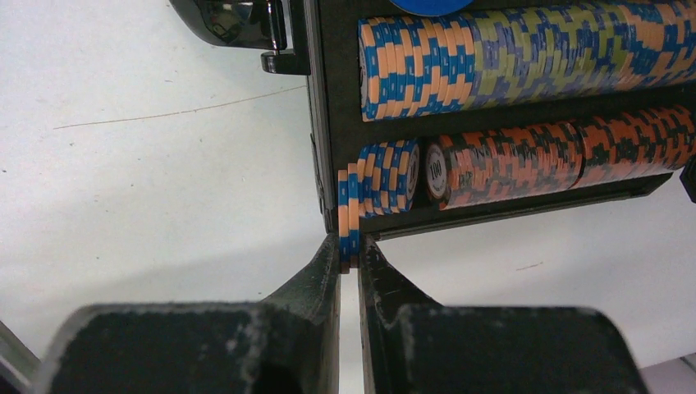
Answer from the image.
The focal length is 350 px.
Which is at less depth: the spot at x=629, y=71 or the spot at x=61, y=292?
The spot at x=629, y=71.

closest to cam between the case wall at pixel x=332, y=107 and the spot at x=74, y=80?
The case wall at pixel x=332, y=107.

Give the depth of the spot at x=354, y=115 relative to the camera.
Around 14.9cm.

